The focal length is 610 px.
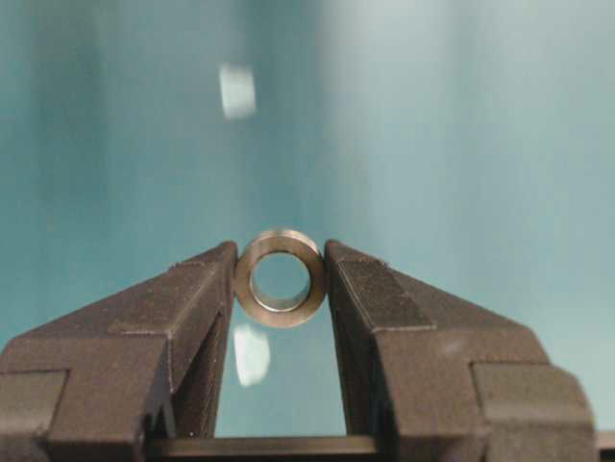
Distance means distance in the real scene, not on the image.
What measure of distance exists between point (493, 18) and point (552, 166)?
0.06m

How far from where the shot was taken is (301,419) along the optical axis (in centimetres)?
21.7

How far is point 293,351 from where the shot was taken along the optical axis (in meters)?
0.22

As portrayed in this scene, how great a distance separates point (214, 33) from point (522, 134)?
0.406ft

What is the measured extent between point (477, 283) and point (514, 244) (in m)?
0.02

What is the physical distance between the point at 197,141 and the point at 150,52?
4.0 centimetres

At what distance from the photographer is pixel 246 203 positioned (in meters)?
0.23

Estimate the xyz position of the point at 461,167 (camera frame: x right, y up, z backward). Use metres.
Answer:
(0.062, 0.022, -0.230)

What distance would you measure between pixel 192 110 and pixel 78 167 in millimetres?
48

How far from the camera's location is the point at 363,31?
237mm

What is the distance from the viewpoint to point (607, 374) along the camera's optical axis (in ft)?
0.71

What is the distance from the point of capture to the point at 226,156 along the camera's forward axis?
0.23m

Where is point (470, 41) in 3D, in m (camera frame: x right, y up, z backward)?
(0.067, 0.072, -0.237)

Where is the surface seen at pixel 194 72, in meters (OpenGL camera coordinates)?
(-0.039, 0.059, -0.235)

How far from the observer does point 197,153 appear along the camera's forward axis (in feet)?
0.75

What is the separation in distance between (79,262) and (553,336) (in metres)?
0.17

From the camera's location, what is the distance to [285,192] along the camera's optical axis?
22.8 centimetres

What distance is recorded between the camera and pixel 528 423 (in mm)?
66
